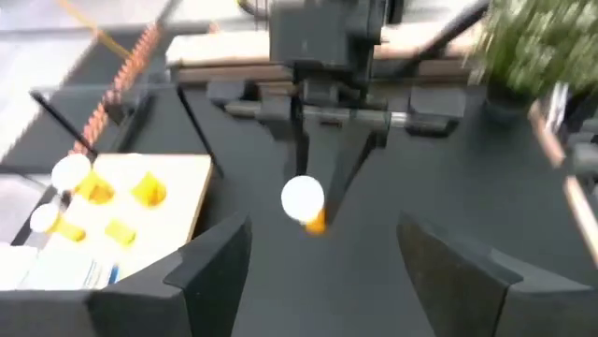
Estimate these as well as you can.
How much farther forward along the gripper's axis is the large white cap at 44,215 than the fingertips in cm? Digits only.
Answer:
24.3
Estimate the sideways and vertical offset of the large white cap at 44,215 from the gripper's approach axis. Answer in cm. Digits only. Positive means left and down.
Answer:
(34.0, 12.9)
